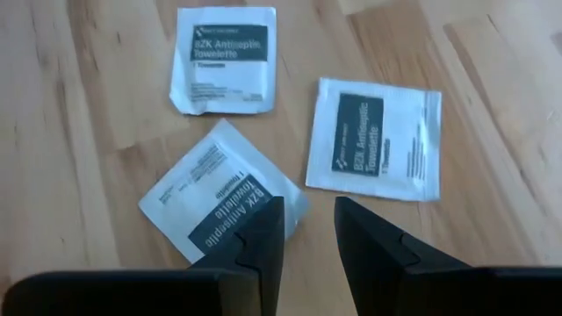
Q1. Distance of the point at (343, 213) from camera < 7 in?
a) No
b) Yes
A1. b

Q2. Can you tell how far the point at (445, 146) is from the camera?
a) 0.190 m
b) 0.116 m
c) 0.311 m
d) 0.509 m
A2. b

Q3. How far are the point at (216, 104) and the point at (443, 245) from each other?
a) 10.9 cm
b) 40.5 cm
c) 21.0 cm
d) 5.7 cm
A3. a

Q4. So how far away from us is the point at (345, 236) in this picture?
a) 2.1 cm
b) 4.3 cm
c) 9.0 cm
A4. c

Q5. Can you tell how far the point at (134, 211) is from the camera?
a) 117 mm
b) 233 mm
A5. a

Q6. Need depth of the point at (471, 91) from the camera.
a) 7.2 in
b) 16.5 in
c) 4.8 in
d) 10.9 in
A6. c

